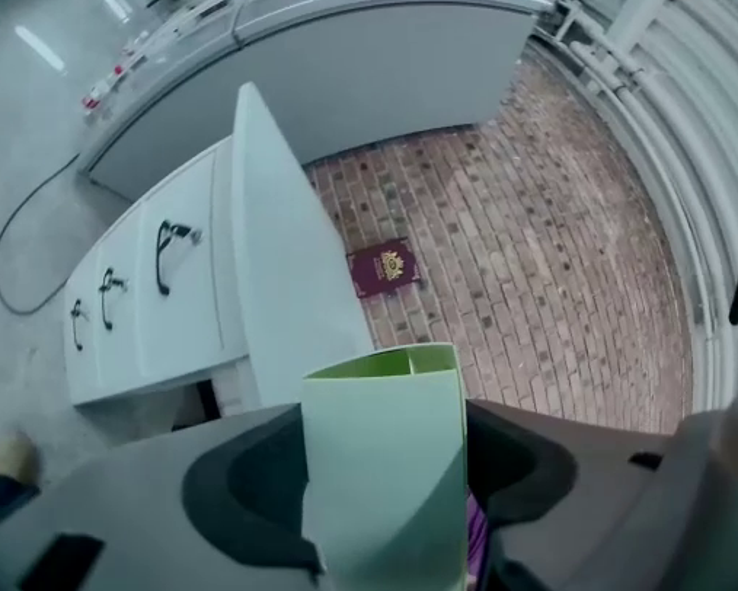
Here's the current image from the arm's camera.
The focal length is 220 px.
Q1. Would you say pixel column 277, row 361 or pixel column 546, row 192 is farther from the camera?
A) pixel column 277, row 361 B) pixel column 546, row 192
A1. B

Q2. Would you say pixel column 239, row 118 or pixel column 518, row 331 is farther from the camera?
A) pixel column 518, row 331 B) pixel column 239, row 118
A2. A

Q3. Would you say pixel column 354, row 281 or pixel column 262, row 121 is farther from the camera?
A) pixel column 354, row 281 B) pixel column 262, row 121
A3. A

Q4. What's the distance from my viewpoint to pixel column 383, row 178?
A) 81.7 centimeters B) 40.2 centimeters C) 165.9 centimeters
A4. A

